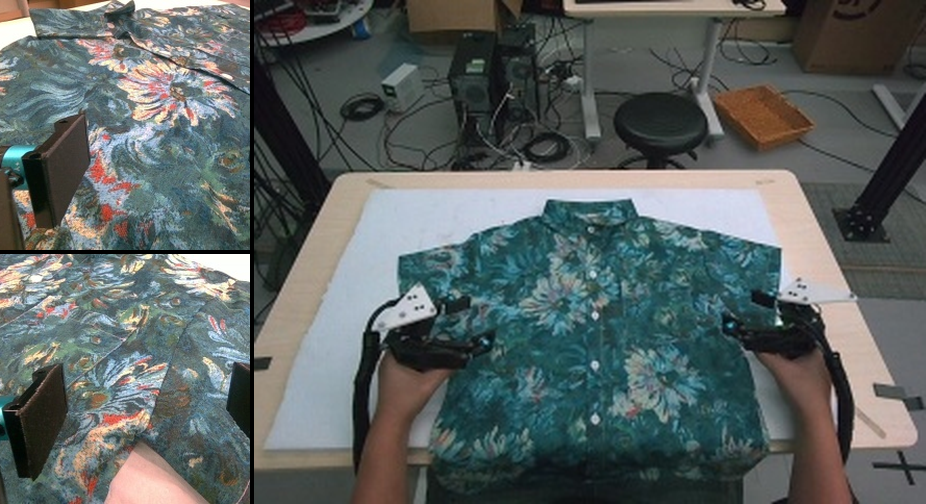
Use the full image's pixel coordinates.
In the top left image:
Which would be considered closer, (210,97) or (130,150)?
(130,150)

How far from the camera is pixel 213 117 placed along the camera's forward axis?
18.8 cm

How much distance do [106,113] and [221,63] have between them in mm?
168

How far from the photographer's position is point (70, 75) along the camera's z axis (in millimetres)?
241

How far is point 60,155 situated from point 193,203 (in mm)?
75

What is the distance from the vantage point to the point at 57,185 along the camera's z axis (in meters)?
0.081

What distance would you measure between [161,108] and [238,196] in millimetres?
97

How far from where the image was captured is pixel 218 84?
0.230 metres

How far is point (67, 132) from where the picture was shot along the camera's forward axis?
91 mm

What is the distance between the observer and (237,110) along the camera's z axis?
195mm

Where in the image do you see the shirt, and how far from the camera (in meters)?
(164, 94), 0.216 meters

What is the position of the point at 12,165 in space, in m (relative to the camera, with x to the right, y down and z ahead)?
(-0.038, 0.014, 0.082)

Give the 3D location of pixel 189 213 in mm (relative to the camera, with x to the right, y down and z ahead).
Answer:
(33, 45, 113)

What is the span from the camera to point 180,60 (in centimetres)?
27.2

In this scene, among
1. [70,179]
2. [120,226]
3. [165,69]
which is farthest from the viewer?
[165,69]

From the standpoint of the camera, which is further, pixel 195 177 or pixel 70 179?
pixel 195 177

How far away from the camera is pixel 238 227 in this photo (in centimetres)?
11.5

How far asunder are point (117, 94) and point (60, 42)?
124 mm
